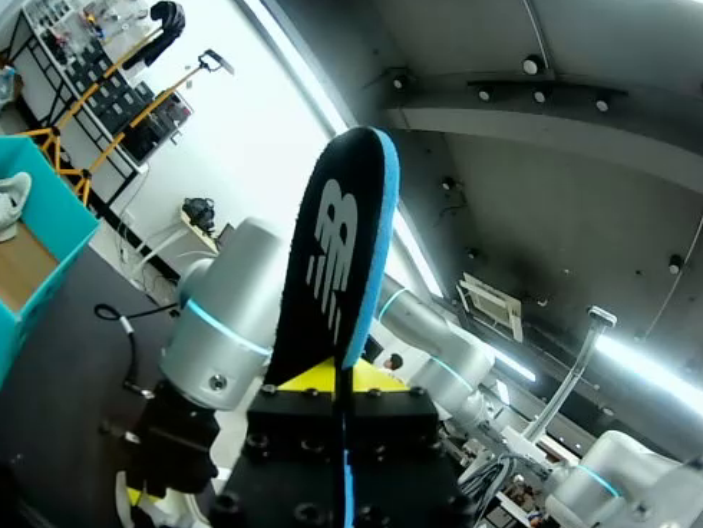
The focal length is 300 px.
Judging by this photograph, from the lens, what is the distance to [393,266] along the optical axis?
15.189 ft

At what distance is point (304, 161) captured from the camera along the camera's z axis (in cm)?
338.8

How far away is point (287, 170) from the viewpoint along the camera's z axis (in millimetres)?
3321

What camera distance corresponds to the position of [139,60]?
165.5cm

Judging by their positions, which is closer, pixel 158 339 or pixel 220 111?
pixel 158 339

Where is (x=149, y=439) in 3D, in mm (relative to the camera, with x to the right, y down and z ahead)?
(-192, 173, 207)

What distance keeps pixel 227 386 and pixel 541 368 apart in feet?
18.83

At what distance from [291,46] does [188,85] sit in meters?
1.19

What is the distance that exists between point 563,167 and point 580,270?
4.787 feet

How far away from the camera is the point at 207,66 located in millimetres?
1835

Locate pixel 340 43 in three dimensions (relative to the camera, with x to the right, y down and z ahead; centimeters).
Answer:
(-10.2, -250.9, 279.2)

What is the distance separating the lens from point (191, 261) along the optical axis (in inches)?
124.40

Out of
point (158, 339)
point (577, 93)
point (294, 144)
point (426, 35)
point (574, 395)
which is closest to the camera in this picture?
point (158, 339)

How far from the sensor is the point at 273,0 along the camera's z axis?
2131 mm

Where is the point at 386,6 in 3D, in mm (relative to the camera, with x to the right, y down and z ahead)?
(411, -2767, 2371)

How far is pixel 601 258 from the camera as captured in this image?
8.498 feet

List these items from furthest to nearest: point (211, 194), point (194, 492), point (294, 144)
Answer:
point (294, 144) > point (211, 194) > point (194, 492)

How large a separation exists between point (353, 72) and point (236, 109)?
55.86 inches

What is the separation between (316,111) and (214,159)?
4.286ft

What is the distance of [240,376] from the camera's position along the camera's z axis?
0.25m

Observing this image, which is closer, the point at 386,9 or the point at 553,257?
the point at 386,9

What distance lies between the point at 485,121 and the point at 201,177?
288.2 cm

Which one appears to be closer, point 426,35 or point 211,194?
point 426,35
